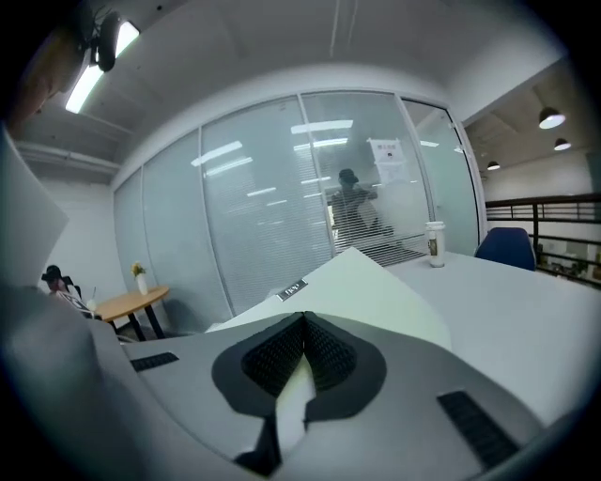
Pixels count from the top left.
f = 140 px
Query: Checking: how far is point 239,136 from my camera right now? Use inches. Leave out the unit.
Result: 42
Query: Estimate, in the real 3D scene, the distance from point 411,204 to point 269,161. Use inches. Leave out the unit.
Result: 52
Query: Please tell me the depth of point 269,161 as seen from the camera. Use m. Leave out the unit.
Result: 1.09
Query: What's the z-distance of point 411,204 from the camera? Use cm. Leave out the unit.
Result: 110
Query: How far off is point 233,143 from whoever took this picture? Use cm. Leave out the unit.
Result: 107
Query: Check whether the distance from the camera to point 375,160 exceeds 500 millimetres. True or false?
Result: true
